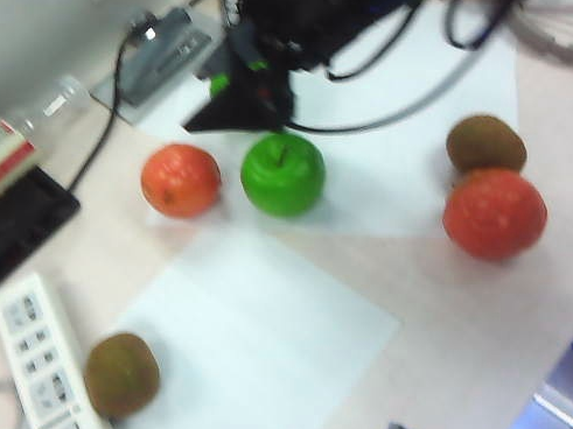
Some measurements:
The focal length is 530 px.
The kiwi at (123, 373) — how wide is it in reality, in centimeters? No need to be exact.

I'd say 6 centimeters.

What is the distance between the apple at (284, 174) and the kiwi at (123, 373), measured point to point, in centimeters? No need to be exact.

Around 22 centimeters.

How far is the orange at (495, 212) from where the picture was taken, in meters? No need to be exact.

Around 0.41 meters.

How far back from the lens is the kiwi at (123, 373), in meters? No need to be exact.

That's 0.43 meters.

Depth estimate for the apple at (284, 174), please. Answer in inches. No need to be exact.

19 inches from the camera.

